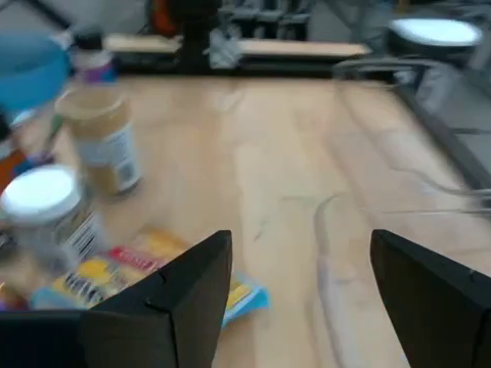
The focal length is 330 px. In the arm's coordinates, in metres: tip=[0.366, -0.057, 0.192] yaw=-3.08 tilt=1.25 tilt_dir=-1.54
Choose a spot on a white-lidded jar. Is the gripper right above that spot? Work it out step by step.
White-lidded jar: pixel (56, 221)
Spot straight below the gripper: below the picture
Error right in the picture ~ -0.150 m
Error up in the picture ~ 0.087 m
Picture right, in the arm's axes = (cos(yaw), sin(yaw)) = (cos(-3.08), sin(-3.08)) = (-0.998, -0.062)
Picture up, in the arm's axes = (-sin(yaw), cos(yaw)) = (0.062, -0.998)
Move = error right * picture right + error up * picture up = -0.150 * (-0.998, -0.062) + 0.087 * (0.062, -0.998) = (0.155, -0.078) m
Target = tip + move = (0.366, -0.057) + (0.155, -0.078) = (0.521, -0.135) m
Length of the move = sqrt(0.155**2 + (-0.078)**2) = 0.174 m
Lined up (within 0.02 m)? 0.174 >= 0.02, so no
